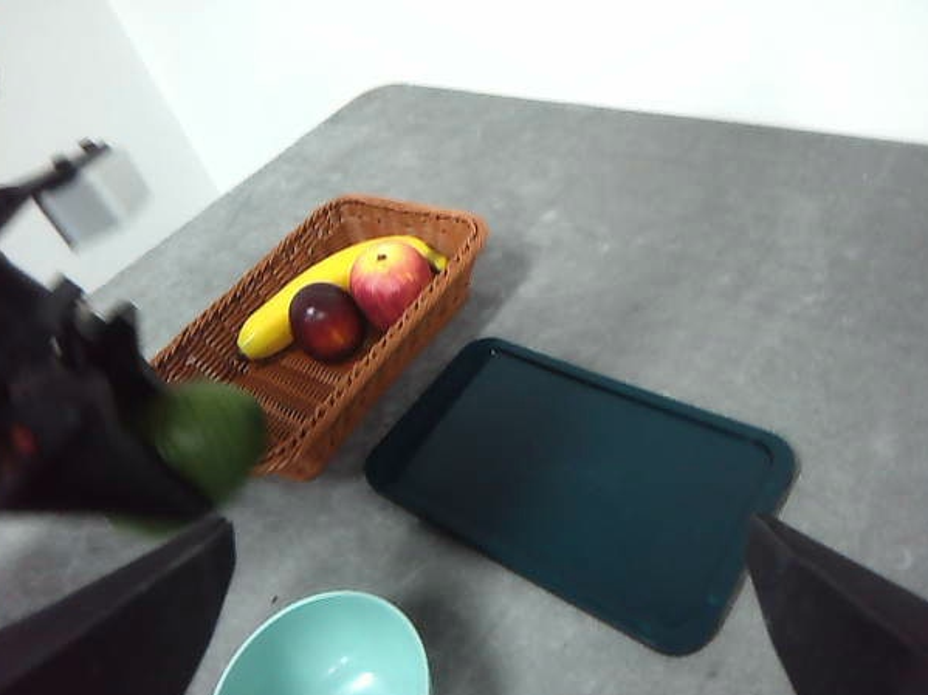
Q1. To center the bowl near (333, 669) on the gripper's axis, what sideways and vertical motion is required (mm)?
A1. Left 92 millimeters, down 243 millimeters

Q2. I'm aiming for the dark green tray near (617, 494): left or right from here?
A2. Right

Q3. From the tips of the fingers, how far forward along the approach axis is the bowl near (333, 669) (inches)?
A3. 8.6 inches

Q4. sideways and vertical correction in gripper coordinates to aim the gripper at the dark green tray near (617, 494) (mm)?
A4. Right 85 millimeters, down 174 millimeters

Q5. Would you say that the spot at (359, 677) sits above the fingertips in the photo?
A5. No

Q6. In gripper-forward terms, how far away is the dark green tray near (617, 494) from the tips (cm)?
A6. 29.9 centimeters

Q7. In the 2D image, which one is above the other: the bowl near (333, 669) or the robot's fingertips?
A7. The robot's fingertips

